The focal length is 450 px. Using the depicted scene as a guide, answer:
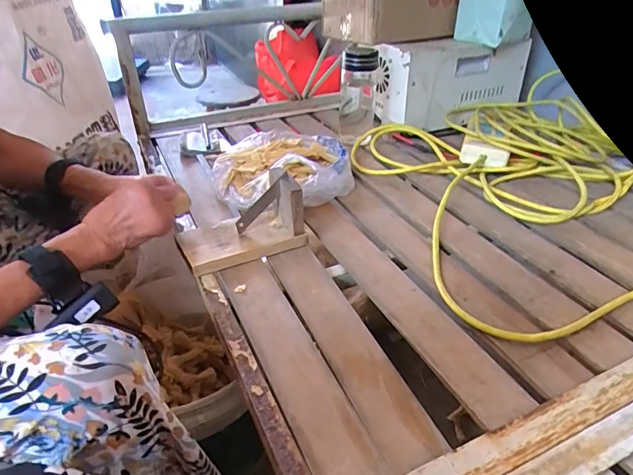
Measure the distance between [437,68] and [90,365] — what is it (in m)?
0.790

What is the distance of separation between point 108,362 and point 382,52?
0.782m

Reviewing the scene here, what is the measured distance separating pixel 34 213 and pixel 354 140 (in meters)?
0.571

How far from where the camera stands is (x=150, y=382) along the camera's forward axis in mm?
374

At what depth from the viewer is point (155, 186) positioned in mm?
515

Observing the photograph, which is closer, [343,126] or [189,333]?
[189,333]

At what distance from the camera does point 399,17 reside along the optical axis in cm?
87.5

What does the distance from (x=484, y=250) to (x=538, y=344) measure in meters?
0.174

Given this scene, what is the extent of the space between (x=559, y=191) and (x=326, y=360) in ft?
1.726

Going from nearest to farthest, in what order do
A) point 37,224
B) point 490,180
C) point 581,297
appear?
point 581,297 < point 37,224 < point 490,180

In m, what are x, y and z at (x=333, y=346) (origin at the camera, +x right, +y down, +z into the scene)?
(0.018, 0.116, 0.483)

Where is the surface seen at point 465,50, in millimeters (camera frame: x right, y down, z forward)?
(294, -369, 894)

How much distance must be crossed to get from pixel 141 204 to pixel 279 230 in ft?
0.609

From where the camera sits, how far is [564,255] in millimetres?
600

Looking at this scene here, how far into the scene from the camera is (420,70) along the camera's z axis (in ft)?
2.847

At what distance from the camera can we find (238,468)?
2.235 feet

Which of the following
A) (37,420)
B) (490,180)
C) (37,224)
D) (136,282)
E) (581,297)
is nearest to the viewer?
(37,420)

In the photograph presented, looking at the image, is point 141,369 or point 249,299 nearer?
point 141,369

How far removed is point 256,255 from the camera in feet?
1.917

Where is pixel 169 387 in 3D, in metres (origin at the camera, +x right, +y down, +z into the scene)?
(-0.201, 0.204, 0.617)

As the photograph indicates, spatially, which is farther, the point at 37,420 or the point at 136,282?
the point at 136,282

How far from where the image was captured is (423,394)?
845 mm

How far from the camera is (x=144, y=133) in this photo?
0.973 m
